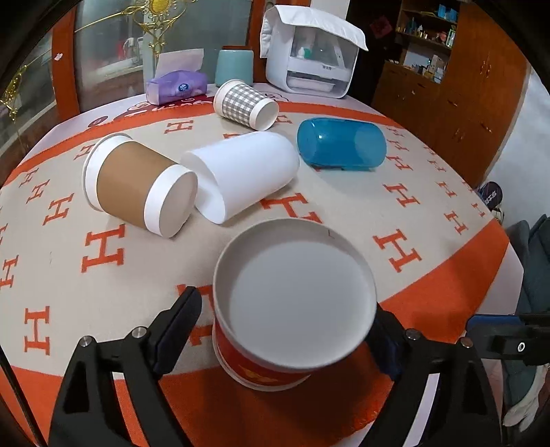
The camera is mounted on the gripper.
The z-distance from the camera to the checked cup seen at x=244, y=103 is 260 mm.
Depth comparison of the blue cup seen at x=340, y=144 and the white cup seen at x=241, y=175: the farther is the blue cup.
Behind the brown cup seen at x=138, y=186, at a greater camera distance, sits the cloth seen at x=344, y=206, by 92 mm.
The camera sees the red cup seen at x=275, y=358 at a depth of 49 mm.
